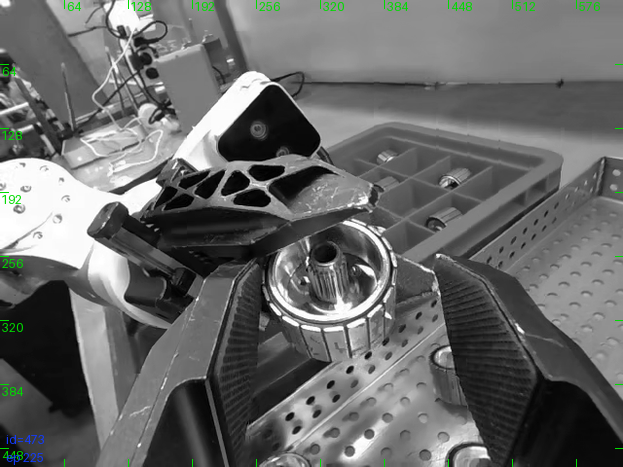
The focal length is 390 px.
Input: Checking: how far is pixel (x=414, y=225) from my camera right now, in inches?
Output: 12.5 inches.
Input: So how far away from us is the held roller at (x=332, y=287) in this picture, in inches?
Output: 4.1 inches.
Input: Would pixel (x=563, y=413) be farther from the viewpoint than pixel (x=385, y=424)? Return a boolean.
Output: False
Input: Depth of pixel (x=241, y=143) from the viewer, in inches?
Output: 6.5 inches.
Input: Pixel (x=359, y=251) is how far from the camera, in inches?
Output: 4.5 inches.
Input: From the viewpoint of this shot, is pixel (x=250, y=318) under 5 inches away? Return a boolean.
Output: True
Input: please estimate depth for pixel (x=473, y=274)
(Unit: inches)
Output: 3.3 inches.
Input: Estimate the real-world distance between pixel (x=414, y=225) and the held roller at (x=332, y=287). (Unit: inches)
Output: 9.0 inches.
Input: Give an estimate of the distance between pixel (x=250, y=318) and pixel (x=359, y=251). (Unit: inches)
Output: 1.6 inches.
